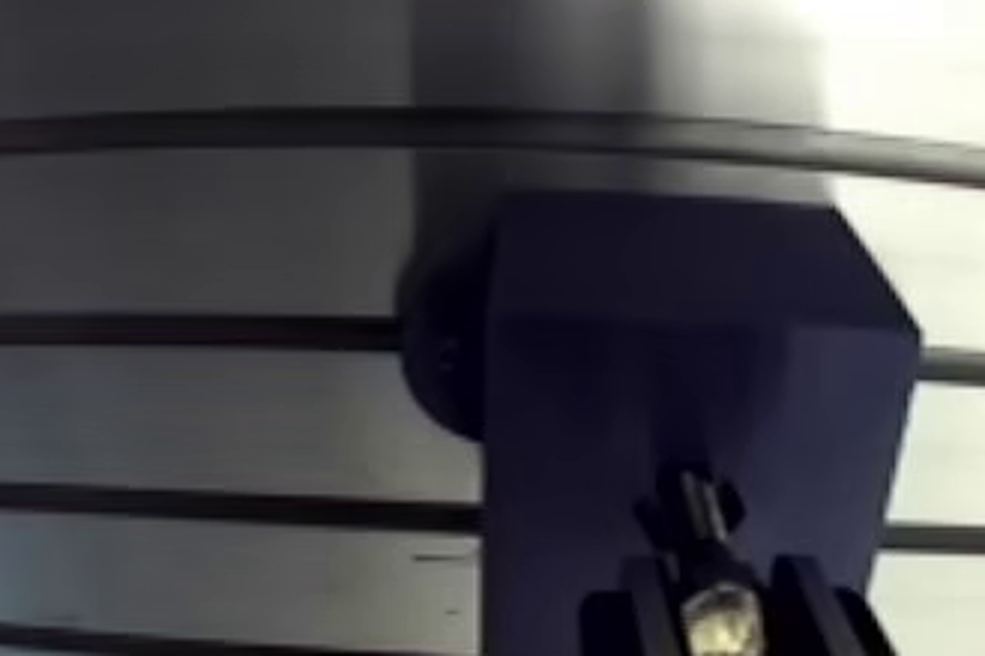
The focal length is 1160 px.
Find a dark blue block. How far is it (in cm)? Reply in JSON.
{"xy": [702, 342], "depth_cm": 18.7}
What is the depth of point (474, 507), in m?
0.29
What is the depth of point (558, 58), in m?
0.23
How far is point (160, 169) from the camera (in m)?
0.24
